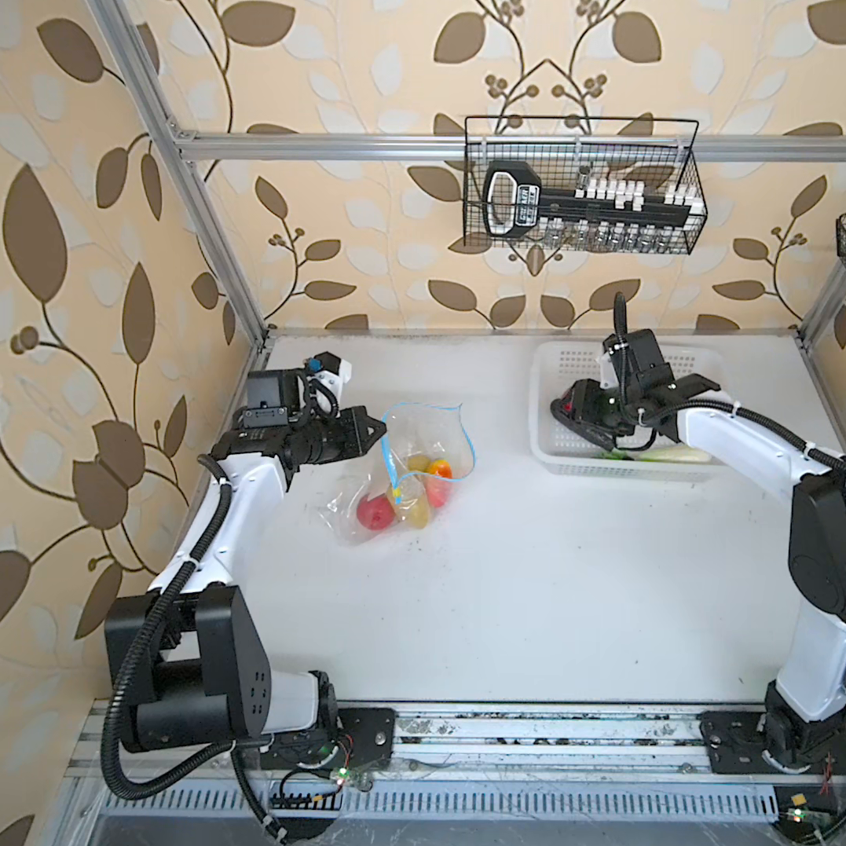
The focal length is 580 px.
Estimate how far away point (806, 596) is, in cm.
53.8
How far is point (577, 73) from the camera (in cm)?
86.2
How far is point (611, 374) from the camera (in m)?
0.763
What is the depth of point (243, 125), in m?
0.927
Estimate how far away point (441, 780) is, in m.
0.726
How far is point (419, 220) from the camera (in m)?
1.040
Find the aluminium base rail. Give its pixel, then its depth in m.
(438, 760), 0.739 m
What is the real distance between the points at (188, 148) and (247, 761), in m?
0.901
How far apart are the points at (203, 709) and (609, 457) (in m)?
0.667
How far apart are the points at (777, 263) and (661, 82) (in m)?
0.450
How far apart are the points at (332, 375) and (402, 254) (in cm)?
41.3
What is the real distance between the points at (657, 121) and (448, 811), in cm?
101.1
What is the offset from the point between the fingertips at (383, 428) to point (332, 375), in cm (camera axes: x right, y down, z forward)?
-5.3, -7.7, -7.8
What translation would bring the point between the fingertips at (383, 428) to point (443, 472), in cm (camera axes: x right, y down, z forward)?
8.1, 7.7, 8.3
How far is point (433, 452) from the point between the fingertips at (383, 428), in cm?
15.4
